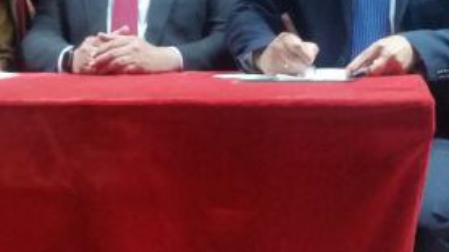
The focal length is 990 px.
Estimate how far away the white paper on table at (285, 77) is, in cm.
168.8
